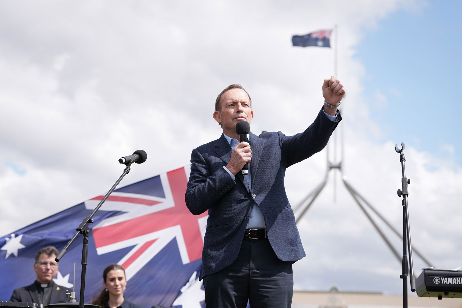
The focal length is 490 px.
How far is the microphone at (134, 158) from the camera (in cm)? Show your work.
Edge pixels: (120, 163), (145, 151)
Physical span parallel to the image plane ≈ 25.8 cm
Apparent span = √((145 - 120)² + (163 - 151)²) = 28 px
Depth = focal length · physical span / apparent span = 490 · 25.8 / 28 = 451.5 cm
